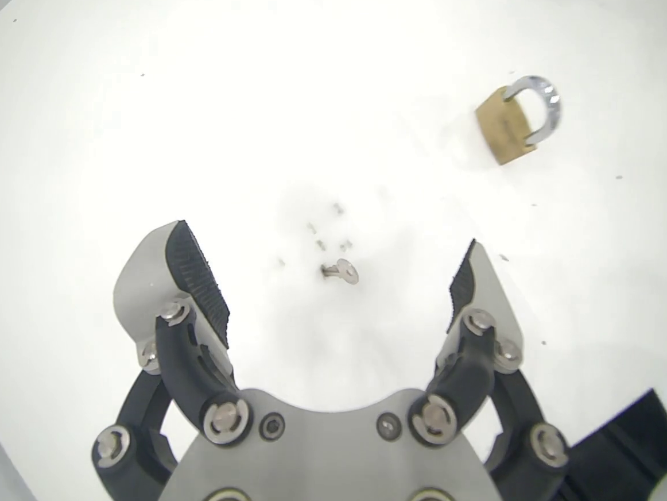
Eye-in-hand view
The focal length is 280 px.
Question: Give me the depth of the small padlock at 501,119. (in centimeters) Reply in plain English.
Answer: The distance between the lens and the small padlock at 501,119 is 17.3 centimeters.

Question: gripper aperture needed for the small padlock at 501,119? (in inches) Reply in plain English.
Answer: A gripper closing on the small padlock at 501,119 needs an opening of about 1.5 inches.

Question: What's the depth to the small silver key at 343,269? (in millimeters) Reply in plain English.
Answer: The camera is separated from the small silver key at 343,269 by 199 millimeters.

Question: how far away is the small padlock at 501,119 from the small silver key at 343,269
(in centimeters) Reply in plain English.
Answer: The 3D distance between the small silver key at 343,269 and the small padlock at 501,119 comes to 14.4 centimeters.

